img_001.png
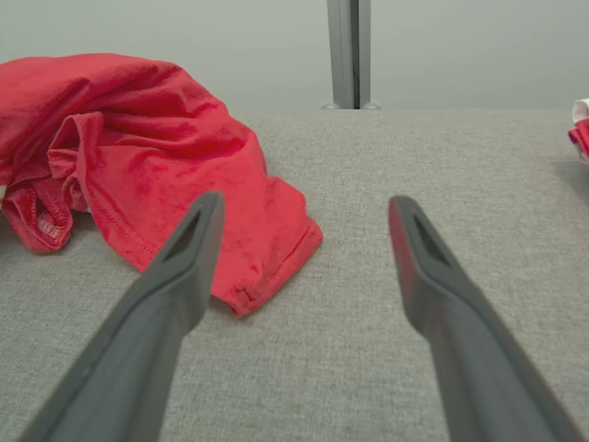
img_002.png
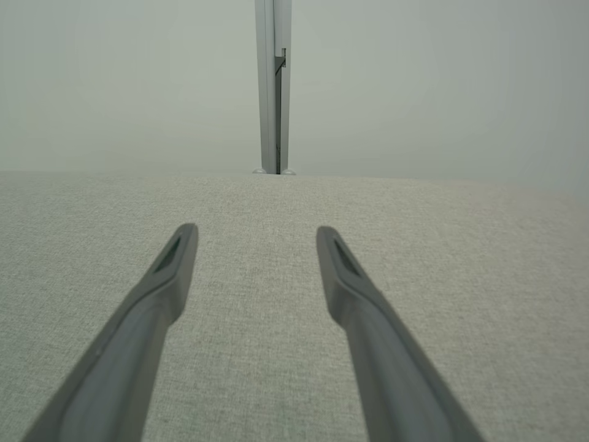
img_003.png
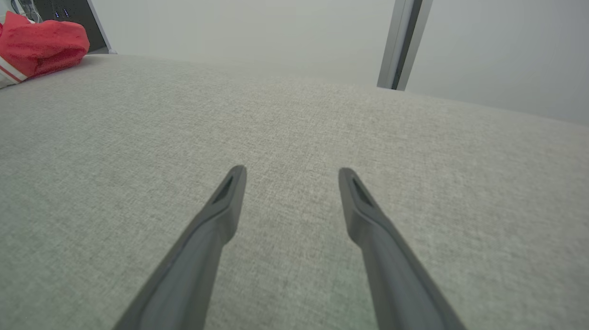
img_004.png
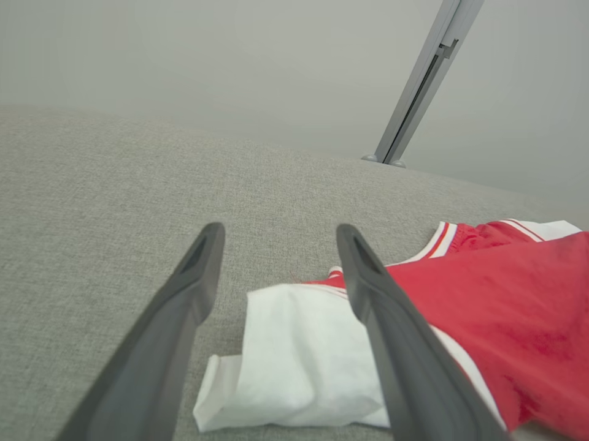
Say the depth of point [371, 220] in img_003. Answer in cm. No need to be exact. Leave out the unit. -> 8
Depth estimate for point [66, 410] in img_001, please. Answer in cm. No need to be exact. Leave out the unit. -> 6
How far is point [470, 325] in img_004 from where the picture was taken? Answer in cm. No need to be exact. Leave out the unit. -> 17
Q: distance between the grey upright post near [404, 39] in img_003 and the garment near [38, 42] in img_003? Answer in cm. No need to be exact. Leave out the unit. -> 61
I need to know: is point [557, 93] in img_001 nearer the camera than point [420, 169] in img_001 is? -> nope
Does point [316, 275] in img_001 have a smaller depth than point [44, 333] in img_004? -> nope
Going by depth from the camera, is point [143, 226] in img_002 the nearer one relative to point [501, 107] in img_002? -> yep
